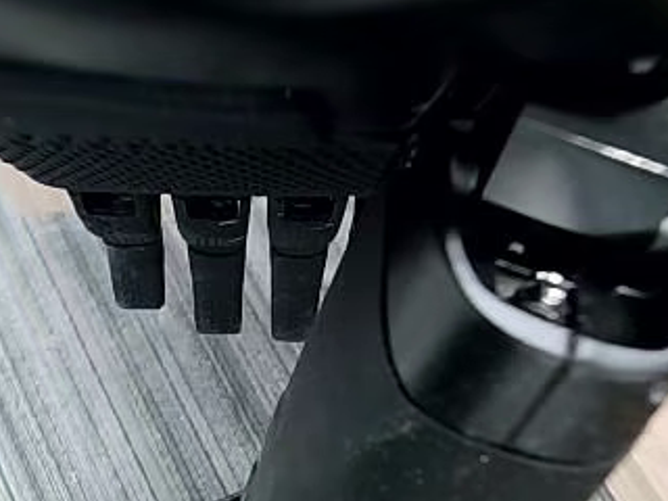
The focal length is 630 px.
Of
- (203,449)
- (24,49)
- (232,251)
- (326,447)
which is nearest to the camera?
(24,49)

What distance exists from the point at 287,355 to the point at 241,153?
511mm

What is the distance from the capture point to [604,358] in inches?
2.26

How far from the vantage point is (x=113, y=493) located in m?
0.499

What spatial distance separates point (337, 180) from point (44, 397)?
529 millimetres

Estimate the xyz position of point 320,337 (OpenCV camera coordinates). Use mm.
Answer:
(-2, 11, 78)

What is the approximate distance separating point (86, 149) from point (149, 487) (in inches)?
19.71

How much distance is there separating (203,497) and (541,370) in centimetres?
50.5

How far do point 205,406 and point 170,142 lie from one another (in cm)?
50.8

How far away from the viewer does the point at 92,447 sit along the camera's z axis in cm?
51.1

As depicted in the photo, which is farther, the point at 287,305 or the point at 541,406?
the point at 287,305

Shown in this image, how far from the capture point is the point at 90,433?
0.515 m

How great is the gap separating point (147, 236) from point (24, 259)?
47.9cm

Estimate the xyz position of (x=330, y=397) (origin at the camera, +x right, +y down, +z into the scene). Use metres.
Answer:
(0.000, 0.017, 0.073)

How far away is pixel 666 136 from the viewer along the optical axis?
5.8cm

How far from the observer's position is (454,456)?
0.212ft

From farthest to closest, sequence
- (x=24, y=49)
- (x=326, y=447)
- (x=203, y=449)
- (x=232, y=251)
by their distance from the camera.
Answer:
(x=203, y=449) > (x=232, y=251) > (x=326, y=447) > (x=24, y=49)

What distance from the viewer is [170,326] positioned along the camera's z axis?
561 millimetres

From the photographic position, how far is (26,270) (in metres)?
0.563

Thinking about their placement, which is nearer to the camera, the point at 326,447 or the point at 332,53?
the point at 332,53

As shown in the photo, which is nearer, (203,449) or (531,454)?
(531,454)

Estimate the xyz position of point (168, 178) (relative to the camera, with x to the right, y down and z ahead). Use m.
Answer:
(-0.023, -0.010, 0.086)

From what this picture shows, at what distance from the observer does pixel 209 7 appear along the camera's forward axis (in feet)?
0.157
